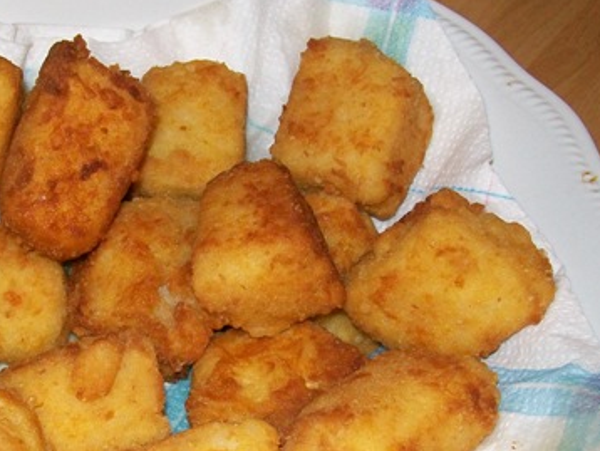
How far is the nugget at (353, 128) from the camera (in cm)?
38.3
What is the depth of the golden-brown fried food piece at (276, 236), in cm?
33.6
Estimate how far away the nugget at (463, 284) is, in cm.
31.8
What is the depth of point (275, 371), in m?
0.292
